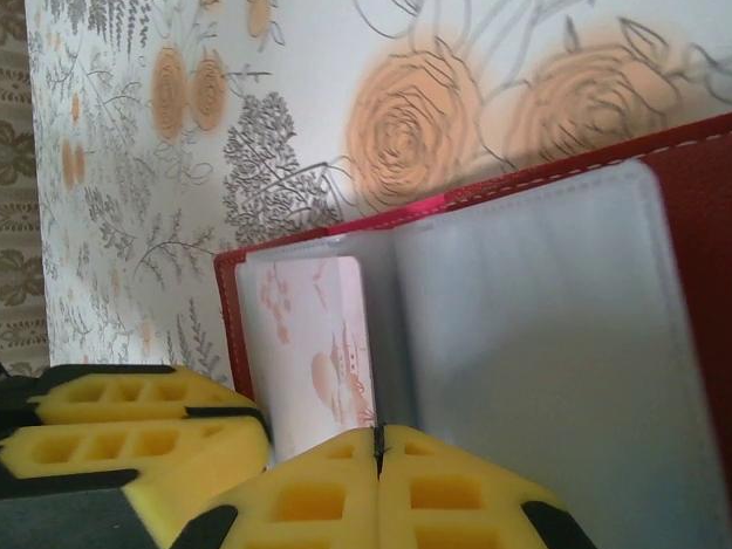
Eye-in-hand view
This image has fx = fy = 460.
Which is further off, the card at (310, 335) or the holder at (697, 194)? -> card
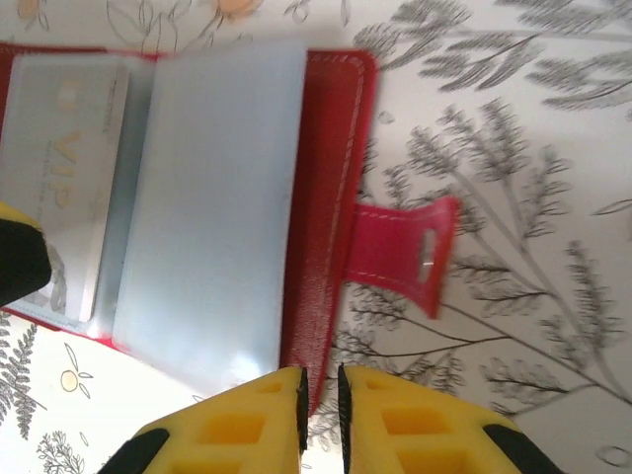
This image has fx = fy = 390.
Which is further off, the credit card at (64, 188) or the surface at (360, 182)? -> credit card at (64, 188)
